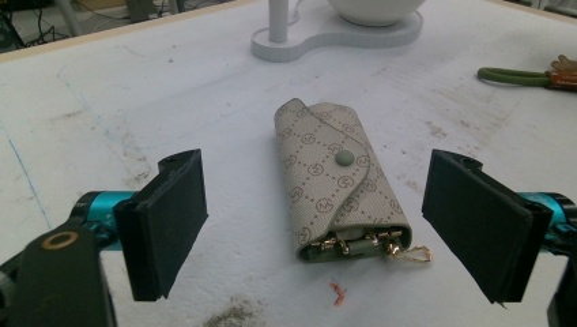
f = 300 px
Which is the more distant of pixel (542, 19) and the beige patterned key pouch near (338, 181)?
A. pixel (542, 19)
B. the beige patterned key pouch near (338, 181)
A.
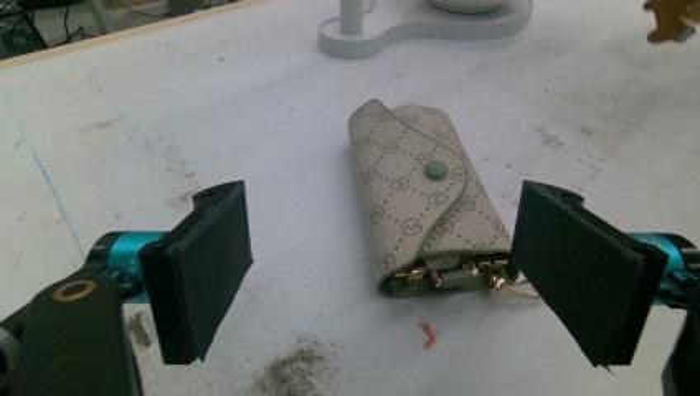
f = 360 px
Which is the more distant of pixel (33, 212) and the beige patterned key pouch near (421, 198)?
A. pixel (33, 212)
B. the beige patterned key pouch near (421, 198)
A.
